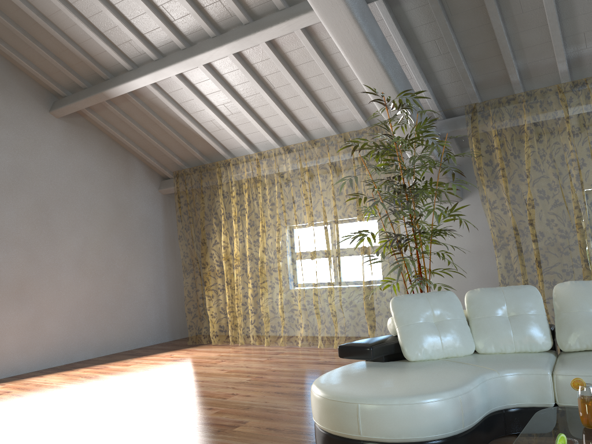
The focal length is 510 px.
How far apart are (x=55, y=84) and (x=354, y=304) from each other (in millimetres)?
9648

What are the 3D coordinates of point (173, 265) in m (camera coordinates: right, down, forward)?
(-1.96, 0.70, 8.21)

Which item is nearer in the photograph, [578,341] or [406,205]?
[578,341]

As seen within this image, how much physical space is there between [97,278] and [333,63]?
428 centimetres

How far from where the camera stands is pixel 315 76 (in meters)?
5.60

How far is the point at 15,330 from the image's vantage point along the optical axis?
19.7 feet

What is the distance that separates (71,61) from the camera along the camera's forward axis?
6.11 metres

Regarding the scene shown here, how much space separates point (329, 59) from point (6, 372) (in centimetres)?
505

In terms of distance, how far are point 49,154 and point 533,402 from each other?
6.17 metres

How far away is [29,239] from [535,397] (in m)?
5.80

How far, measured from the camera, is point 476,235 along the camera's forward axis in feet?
20.2

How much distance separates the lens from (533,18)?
4.50 meters

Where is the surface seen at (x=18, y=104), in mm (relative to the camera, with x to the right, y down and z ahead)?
(-3435, -1455, 6339)

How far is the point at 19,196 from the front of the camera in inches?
245

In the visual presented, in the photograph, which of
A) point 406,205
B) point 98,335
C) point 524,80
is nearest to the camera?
point 406,205

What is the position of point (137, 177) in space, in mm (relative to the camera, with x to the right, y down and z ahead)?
(-2411, -672, 7788)

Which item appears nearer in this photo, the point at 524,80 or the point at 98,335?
the point at 524,80

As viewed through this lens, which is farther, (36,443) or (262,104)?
(262,104)

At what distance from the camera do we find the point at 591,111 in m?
9.48

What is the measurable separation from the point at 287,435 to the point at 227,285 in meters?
22.4

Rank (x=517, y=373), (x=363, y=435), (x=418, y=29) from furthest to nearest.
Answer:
1. (x=418, y=29)
2. (x=517, y=373)
3. (x=363, y=435)

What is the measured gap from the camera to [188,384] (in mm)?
4771

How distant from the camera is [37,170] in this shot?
6454 millimetres
